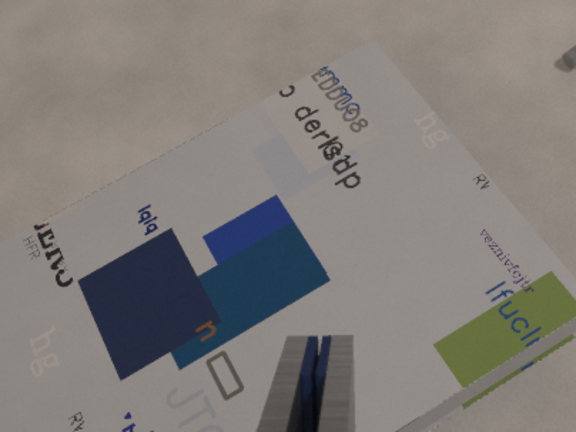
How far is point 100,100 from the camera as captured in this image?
33.4 centimetres

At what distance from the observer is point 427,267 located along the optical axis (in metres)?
0.230

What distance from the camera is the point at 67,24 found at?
0.364m

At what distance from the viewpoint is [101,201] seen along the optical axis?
0.273 meters

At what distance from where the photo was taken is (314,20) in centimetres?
33.0

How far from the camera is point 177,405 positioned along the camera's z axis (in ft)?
0.743

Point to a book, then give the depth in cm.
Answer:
[191,311], 24.2 cm

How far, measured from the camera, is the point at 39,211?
1.017 feet

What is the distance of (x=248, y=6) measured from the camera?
1.128 ft
